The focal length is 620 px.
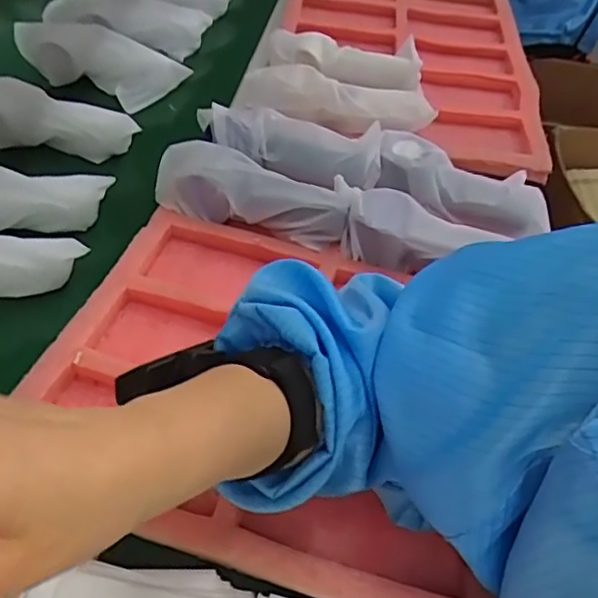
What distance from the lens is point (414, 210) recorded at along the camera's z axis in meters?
0.53

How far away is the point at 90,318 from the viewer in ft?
1.55

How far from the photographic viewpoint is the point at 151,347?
47.6 cm

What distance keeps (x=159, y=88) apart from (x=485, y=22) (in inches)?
19.84

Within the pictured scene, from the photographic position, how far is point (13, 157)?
2.117 ft

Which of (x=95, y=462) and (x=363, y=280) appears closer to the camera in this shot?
(x=95, y=462)

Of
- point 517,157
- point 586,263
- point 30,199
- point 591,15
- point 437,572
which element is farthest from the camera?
point 591,15

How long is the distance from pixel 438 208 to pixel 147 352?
0.950 feet

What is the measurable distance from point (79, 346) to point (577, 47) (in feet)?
4.66

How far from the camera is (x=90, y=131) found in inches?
24.48

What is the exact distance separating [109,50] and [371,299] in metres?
0.50

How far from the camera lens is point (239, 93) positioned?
66.0 centimetres

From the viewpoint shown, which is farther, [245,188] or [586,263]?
[245,188]

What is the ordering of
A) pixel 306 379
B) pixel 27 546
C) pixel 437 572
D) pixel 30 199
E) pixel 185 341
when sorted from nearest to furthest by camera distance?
pixel 27 546
pixel 306 379
pixel 437 572
pixel 185 341
pixel 30 199

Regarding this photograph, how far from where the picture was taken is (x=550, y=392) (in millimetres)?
245

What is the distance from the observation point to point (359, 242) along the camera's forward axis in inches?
20.49

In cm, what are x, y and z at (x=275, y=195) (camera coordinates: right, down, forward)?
(-2.0, -8.8, 52.8)

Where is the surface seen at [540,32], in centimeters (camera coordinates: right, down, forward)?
(54.2, -59.8, 138.8)

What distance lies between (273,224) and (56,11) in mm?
471

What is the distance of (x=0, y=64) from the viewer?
942mm

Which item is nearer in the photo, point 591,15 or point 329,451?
point 329,451

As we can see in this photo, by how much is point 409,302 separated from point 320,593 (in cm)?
17.7

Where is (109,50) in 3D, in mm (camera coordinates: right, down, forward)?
(-215, -282, 703)
